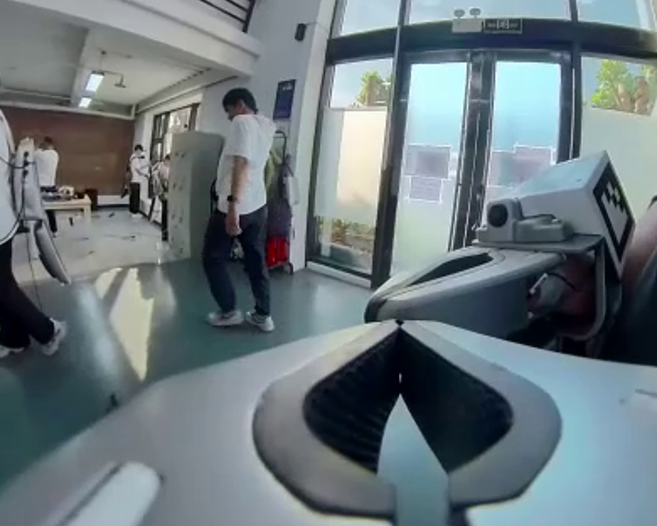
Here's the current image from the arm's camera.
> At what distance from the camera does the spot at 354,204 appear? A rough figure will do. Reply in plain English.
I'd say 2.7 meters.
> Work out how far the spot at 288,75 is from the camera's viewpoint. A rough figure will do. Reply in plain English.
About 2.4 meters from the camera.
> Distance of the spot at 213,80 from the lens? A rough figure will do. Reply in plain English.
The spot at 213,80 sits about 3.0 meters away.
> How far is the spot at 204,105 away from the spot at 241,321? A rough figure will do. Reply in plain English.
Roughly 3.4 meters.
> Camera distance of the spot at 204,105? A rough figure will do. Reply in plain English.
Close to 3.5 meters.
